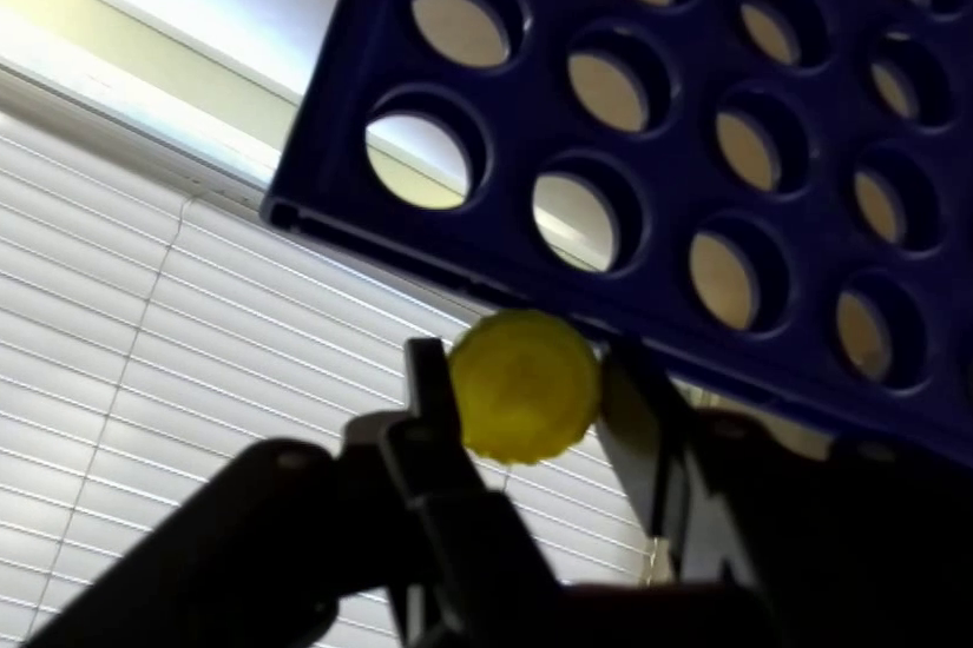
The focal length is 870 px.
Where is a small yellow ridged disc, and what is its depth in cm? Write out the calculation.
Location: (521, 358)
Edges: (512, 311), (542, 460)
Apparent span = sqrt((542 - 512)^2 + (460 - 311)^2) = 152 px
True span: about 2.6 cm
Depth = focal length * true span / apparent span = 870 * 2.6 / 152 = 14.9 cm
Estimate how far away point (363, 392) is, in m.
0.67
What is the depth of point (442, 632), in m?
0.09
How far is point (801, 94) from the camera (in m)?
0.16
